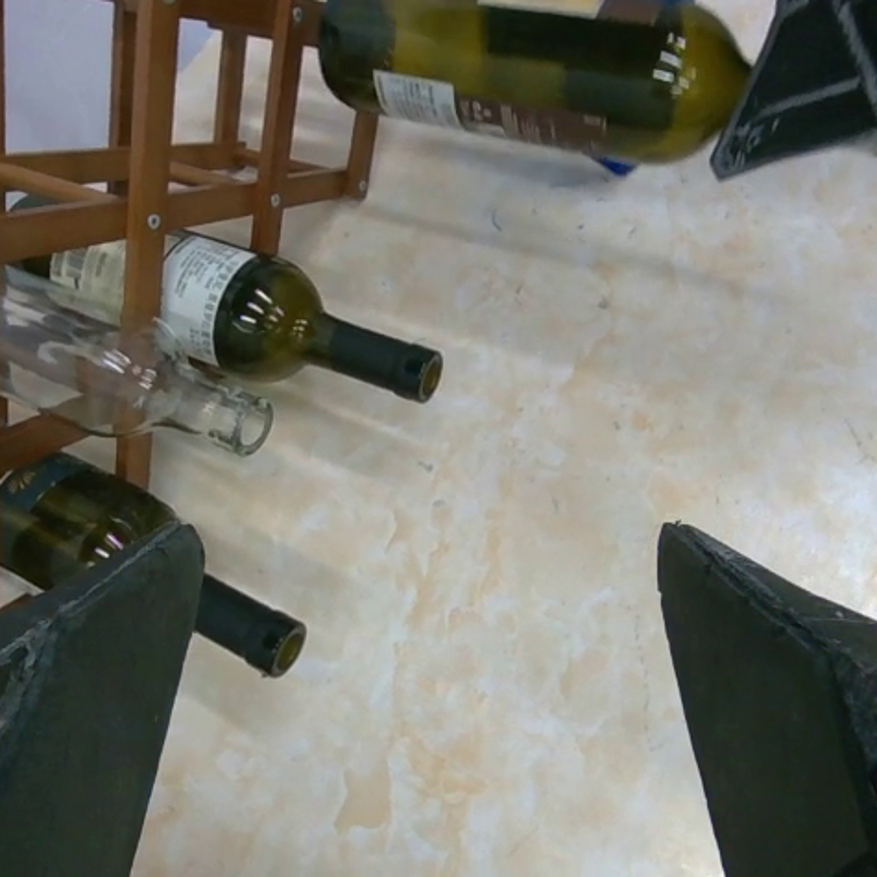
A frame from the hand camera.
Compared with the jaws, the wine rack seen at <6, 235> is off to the left.
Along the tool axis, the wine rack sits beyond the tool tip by 8 in.
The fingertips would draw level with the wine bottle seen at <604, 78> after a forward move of 11 in.
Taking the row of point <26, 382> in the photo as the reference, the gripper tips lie below it.
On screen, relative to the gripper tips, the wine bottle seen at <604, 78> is higher.
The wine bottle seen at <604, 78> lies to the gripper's right.
